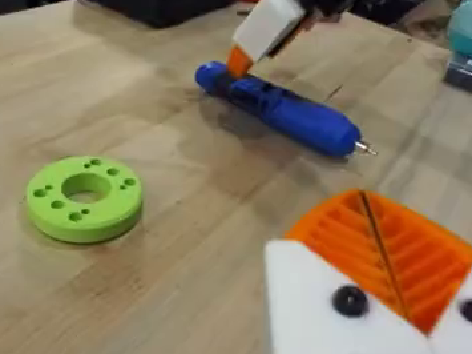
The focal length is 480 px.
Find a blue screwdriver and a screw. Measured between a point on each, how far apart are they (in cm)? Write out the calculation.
Blue screwdriver: pixel (305, 120), depth ≈ 50.6 cm
Screw: pixel (349, 297), depth ≈ 11.2 cm
Offset across the image ≈ 10.3 cm
Depth offset = 50.6 - 11.2 = 39.4 cm
Total distance = √(offset across the image² + depth offset²) = √(10.3² + 39.4²) = 40.7 cm
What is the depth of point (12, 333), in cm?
30.0
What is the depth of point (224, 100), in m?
0.578
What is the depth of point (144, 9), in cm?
69.6
